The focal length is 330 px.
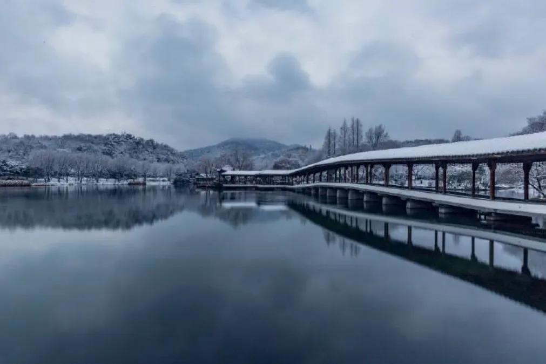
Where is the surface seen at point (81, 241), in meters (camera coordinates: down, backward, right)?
(2.23, -12.37, -7.16)

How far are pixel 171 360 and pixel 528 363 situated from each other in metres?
4.89

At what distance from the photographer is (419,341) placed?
16.7 feet

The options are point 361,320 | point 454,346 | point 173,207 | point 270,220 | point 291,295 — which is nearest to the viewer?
point 454,346

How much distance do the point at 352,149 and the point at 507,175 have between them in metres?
32.1

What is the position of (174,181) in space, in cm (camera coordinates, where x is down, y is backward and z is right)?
(-17, -6988, -2079)

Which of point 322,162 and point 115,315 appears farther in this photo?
point 322,162

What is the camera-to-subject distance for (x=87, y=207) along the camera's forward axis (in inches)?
919

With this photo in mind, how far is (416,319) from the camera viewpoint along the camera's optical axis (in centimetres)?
583

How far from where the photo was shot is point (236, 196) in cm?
3719

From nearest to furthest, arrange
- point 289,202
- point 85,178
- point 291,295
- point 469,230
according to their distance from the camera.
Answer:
1. point 291,295
2. point 469,230
3. point 289,202
4. point 85,178

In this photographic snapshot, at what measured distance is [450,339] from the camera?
201 inches

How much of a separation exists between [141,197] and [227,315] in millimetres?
30502

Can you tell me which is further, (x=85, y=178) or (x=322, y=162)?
(x=85, y=178)

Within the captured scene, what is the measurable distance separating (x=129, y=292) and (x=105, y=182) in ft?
247

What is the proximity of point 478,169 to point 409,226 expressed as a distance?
32.8m

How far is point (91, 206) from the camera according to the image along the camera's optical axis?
2448cm

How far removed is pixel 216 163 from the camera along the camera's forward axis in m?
79.4

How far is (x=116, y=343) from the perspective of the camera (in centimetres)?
497

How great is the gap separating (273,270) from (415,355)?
459cm

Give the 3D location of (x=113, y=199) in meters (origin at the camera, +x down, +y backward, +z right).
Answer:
(1.61, -31.22, -15.11)

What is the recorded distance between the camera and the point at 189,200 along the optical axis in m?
32.2

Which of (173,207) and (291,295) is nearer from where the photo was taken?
(291,295)
